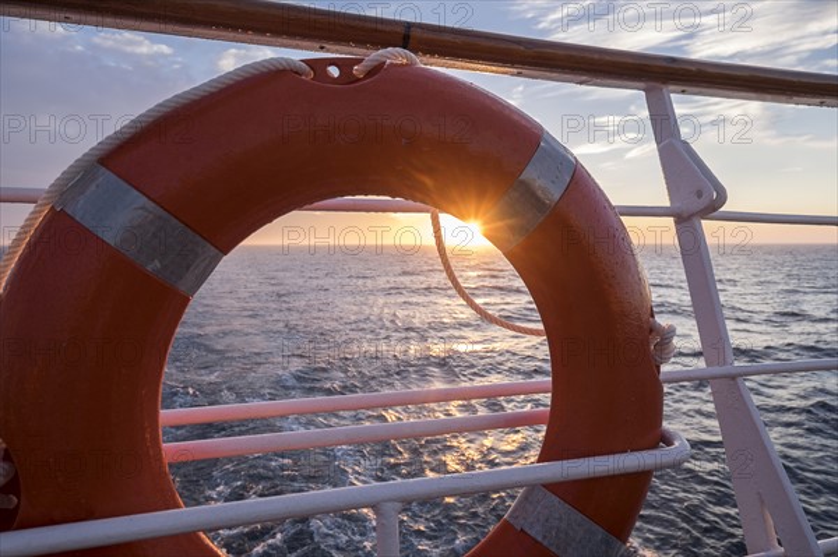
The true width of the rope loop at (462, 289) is 1.0 cm.
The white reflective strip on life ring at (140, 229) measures 5.4 cm across.
